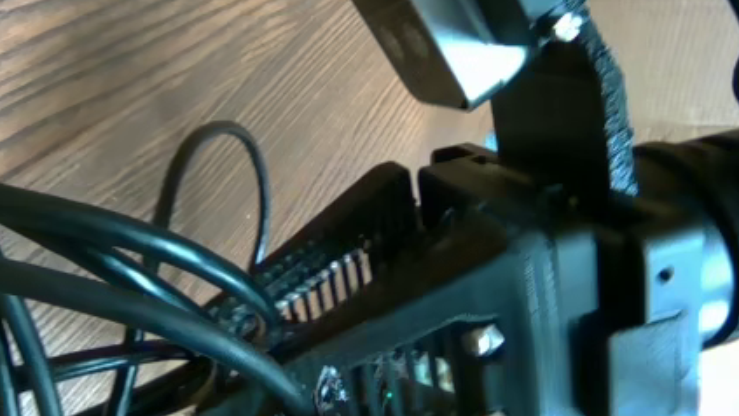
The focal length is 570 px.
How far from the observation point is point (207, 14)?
24.3cm

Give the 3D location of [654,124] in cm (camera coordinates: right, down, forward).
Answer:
(37.8, -11.1, 80.0)

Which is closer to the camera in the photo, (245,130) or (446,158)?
(446,158)

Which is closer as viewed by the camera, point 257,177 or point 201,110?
point 201,110

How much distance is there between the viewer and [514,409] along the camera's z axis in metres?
0.12

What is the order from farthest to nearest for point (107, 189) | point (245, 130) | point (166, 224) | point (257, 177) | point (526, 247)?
point (257, 177) → point (245, 130) → point (166, 224) → point (107, 189) → point (526, 247)

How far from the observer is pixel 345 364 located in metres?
0.12

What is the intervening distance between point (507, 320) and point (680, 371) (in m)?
0.04

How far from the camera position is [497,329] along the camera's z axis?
11.8 centimetres

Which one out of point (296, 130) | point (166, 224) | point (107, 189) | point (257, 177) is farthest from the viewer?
point (296, 130)

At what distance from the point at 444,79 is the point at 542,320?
2.26 inches

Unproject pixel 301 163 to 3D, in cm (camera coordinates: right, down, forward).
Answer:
(-4.2, -2.7, 34.5)

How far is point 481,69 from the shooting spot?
13.0cm

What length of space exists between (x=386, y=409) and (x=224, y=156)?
17.8cm

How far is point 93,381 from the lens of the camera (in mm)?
205

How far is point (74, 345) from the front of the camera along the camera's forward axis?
0.658 feet

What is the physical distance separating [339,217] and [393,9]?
0.06 meters

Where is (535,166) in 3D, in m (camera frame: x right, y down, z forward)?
(0.043, -0.011, 0.154)

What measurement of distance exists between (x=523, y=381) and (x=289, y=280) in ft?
0.22

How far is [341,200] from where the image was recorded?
0.561ft

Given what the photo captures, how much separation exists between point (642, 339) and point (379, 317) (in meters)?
0.05

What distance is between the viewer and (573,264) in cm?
11.6

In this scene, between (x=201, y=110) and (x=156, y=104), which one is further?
(x=201, y=110)
